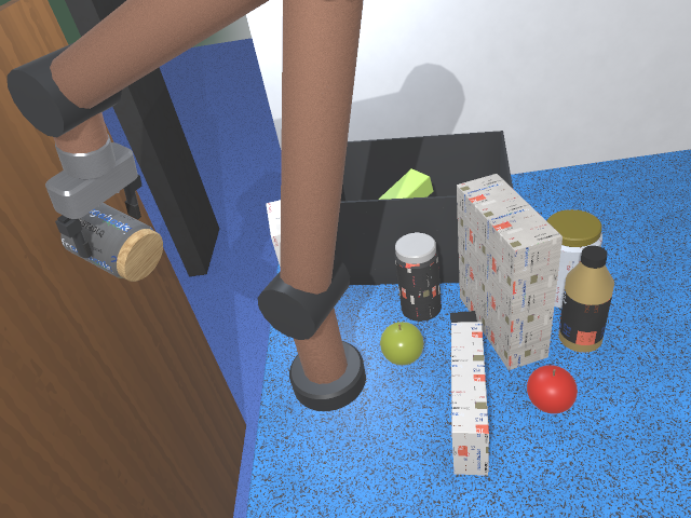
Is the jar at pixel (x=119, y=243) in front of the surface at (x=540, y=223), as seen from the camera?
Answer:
no
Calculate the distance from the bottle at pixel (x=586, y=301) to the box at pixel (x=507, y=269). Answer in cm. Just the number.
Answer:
13.0
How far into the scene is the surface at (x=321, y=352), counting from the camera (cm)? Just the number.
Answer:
69.2
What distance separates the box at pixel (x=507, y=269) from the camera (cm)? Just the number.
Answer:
64.2
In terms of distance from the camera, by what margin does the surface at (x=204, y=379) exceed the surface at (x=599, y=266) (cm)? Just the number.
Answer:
71.9
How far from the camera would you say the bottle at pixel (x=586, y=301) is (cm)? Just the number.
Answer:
68.6
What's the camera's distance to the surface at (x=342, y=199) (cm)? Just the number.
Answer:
103.1
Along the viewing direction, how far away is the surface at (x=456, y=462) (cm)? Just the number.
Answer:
62.2
